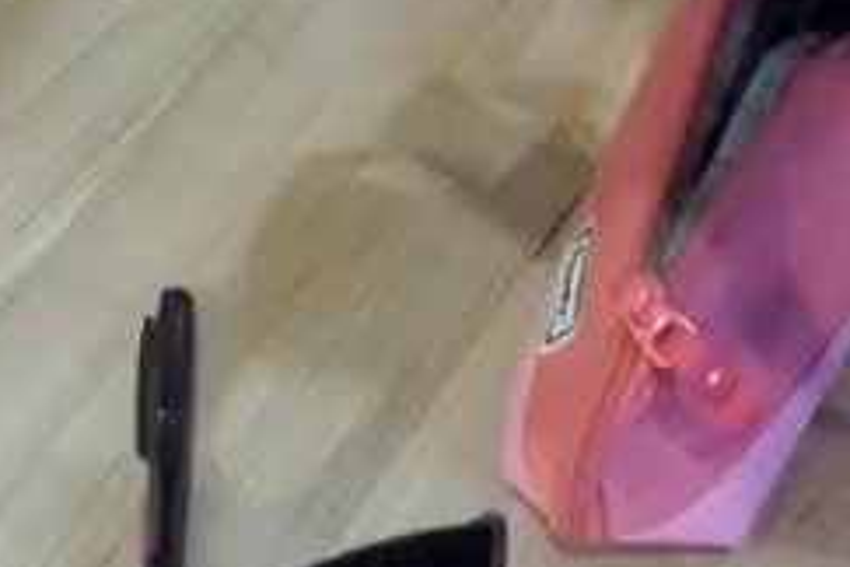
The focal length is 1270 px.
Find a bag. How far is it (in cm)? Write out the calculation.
Location: (739, 225)
Endpoints: (588, 547), (830, 43)
Size in pixels = sqrt((830 - 588)^2 + (547 - 43)^2) = 559 px
Physical size: about 14.7 cm
Distance = focal length * physical size / size in pixels = 1270 * 14.7 / 559 = 33.4 cm
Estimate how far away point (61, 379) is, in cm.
39.8
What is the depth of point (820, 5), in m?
0.32
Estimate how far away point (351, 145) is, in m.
0.43
